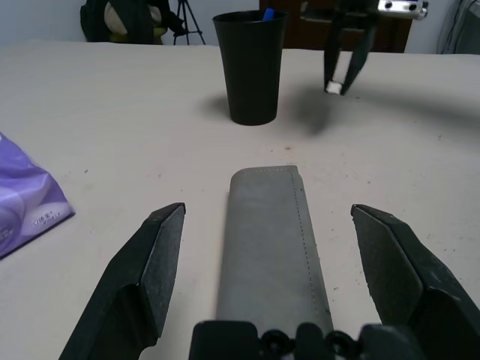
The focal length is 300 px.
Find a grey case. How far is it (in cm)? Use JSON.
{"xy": [272, 288], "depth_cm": 15.3}
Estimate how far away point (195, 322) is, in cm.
16.7
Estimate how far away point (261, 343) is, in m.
0.056
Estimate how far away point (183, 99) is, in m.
0.443
